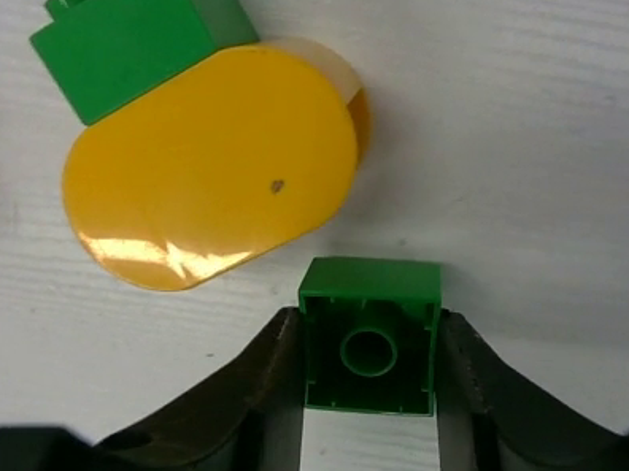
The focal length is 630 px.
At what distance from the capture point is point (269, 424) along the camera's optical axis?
97 mm

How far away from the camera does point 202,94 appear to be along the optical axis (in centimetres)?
11.7

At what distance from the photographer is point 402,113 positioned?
14.3 centimetres

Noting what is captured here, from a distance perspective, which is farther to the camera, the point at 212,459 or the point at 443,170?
the point at 443,170

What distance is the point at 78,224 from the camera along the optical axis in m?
0.13

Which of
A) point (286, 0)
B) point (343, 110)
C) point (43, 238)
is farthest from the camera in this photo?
point (43, 238)

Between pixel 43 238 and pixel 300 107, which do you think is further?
pixel 43 238

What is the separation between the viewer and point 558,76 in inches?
5.27

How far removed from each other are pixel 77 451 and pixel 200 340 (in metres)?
0.13

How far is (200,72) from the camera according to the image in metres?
0.12

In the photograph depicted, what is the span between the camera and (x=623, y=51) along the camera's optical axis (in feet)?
0.42

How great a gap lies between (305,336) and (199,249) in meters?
0.03

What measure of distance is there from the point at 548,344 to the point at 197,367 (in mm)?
95

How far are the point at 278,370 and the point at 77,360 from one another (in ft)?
0.32

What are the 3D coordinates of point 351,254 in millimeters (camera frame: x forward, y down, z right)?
(157, 5, 10)

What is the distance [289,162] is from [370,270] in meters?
0.04

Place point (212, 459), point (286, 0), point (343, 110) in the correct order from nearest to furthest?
1. point (212, 459)
2. point (343, 110)
3. point (286, 0)

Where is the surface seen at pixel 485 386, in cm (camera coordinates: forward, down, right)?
(9.3, 2.3, 2.6)

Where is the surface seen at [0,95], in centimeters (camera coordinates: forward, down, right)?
(15.9, -3.4, -7.6)

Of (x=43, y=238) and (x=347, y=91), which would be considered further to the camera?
(x=43, y=238)

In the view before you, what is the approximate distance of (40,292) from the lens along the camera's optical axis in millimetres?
177

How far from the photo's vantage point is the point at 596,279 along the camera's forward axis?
0.15 metres

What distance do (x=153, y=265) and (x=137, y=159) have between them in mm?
22
